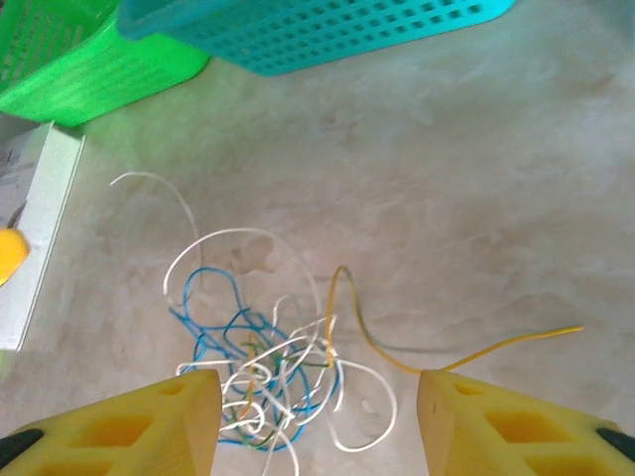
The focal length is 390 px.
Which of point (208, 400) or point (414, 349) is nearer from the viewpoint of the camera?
point (208, 400)

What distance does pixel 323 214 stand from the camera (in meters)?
0.251

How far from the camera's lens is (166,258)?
1.090 ft

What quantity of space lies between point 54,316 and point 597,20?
51.5cm

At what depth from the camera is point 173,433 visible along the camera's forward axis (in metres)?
0.065

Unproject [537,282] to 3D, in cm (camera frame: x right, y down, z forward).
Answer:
(9.9, 1.8, 17.4)

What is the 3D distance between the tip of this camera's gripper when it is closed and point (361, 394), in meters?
0.122

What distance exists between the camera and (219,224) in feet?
1.002

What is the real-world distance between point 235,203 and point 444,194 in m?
0.161

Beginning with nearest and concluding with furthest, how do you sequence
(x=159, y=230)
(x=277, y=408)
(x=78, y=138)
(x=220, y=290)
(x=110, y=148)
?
(x=277, y=408)
(x=220, y=290)
(x=159, y=230)
(x=110, y=148)
(x=78, y=138)

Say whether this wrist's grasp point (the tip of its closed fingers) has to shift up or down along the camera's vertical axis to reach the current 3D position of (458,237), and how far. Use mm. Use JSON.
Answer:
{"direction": "up", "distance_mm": 38}

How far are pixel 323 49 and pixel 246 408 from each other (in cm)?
23.9

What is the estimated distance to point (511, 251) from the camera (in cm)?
18.3

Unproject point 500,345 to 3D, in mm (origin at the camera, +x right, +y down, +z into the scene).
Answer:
(83, 47, 175)

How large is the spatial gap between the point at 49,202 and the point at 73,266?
10.0cm

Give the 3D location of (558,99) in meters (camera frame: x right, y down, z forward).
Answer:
(0.118, -0.070, 0.190)

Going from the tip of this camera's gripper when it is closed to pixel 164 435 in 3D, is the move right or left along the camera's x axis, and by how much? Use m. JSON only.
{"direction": "left", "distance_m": 0.025}

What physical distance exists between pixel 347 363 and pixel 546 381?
95 mm

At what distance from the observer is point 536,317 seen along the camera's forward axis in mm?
170

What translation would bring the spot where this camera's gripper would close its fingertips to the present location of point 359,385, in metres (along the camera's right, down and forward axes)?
(0.022, 0.041, 0.113)

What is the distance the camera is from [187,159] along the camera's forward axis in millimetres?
355

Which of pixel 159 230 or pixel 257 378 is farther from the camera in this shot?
pixel 159 230

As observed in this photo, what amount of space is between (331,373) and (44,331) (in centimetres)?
36.7

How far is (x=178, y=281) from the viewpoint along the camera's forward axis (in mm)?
315

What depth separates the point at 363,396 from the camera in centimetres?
20.4

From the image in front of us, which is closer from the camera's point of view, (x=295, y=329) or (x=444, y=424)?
(x=444, y=424)

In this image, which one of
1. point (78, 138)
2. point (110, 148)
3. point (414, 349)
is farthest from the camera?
point (78, 138)
